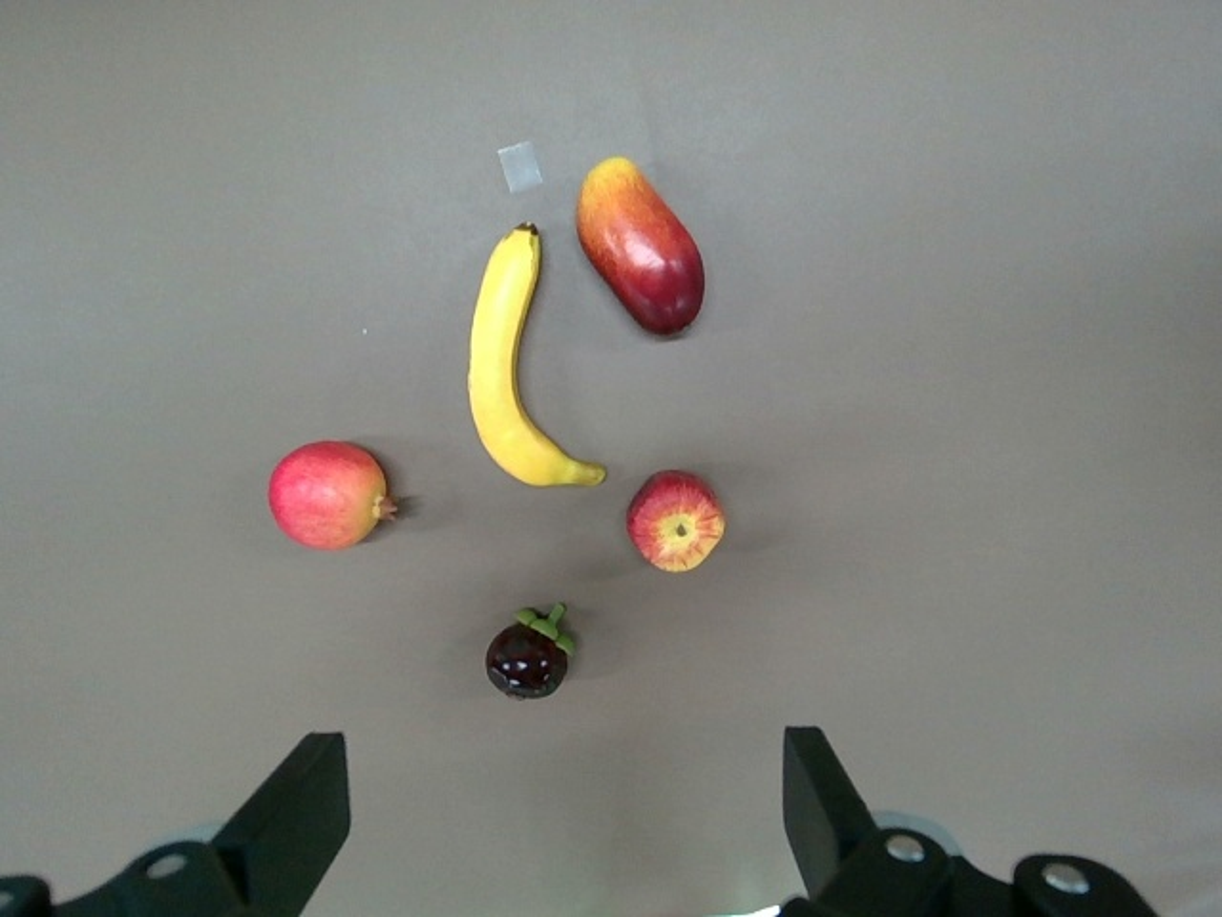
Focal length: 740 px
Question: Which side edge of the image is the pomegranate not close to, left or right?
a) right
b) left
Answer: a

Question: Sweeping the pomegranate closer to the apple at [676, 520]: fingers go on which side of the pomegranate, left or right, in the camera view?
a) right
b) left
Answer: b

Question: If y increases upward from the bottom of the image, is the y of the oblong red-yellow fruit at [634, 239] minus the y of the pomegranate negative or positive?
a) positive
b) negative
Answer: a

